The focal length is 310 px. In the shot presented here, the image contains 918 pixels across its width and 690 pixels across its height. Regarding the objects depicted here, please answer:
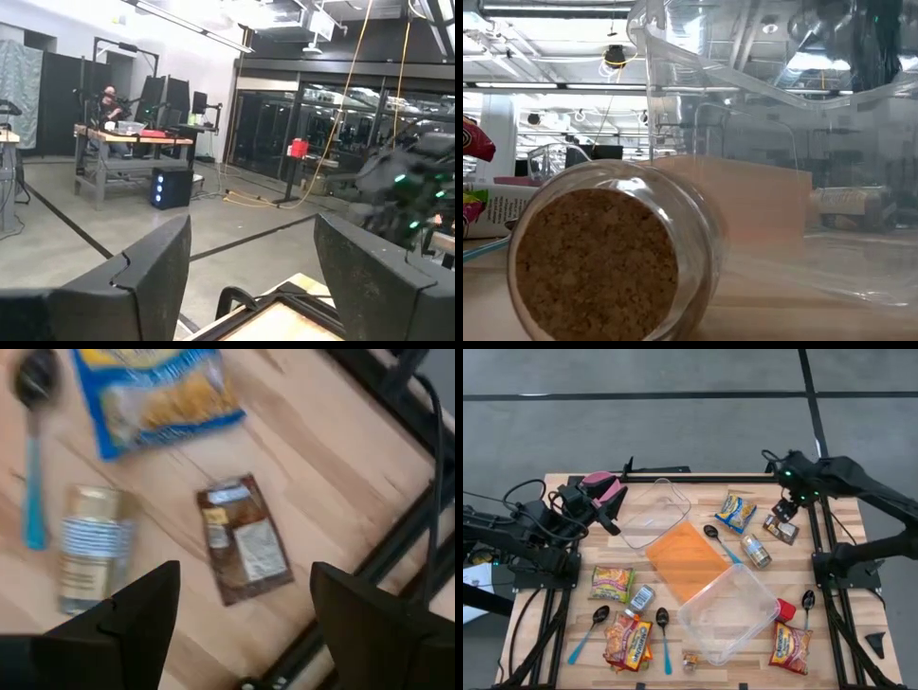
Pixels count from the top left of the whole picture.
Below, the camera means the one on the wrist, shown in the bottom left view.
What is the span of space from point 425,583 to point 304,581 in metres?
0.13

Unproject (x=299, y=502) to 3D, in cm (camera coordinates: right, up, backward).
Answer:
(7.5, 1.8, -32.7)

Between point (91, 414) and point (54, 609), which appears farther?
point (54, 609)

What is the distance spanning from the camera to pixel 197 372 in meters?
0.27

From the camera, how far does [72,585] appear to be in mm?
254

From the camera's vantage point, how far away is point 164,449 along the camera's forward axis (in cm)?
31.0

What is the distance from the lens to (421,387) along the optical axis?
1.038 feet

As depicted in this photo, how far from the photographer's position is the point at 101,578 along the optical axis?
0.849 feet

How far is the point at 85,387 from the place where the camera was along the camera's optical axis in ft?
0.88

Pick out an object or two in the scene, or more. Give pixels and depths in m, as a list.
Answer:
- brown packet [244,538]: 0.317 m
- blue snack bag [155,391]: 0.262 m
- can [88,547]: 0.252 m

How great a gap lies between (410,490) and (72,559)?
1.131ft

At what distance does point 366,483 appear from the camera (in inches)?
13.10

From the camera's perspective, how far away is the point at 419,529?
12.84 inches

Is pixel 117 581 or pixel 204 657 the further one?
pixel 204 657

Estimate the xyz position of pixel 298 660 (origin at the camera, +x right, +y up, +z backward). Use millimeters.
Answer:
(74, -148, -323)

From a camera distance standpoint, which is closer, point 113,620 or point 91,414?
point 113,620

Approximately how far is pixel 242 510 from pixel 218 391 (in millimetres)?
115

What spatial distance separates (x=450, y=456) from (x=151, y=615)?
0.36m
